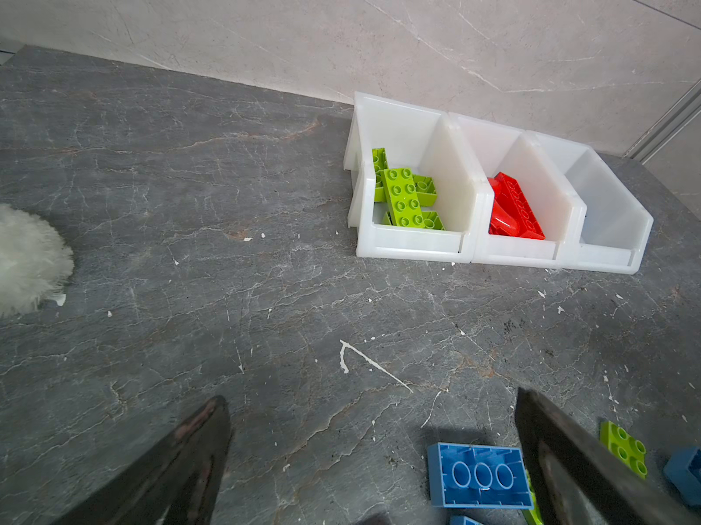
Distance from camera to the surface at (387, 273) minus distance to the upside-down blue lego at (478, 475): what is it? A rough figure will do. Answer in a sentence.
Answer: Depth difference is 4 inches.
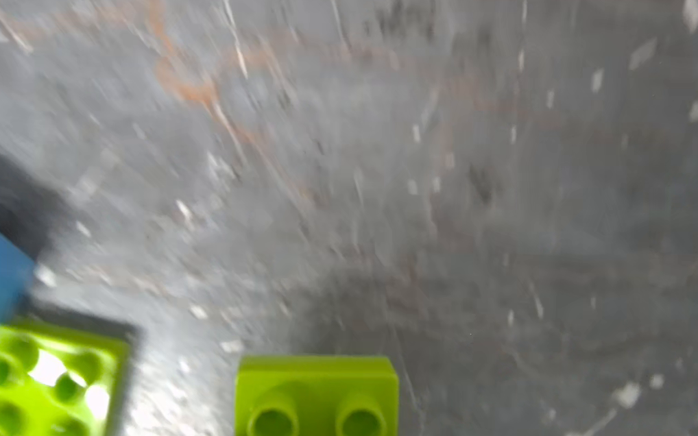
Distance from camera to the surface at (31, 109) minus distance to the lime green lego at (315, 405): what is it? A rough figure will do. Answer in a sentence.
Answer: Depth difference is 1 inch.
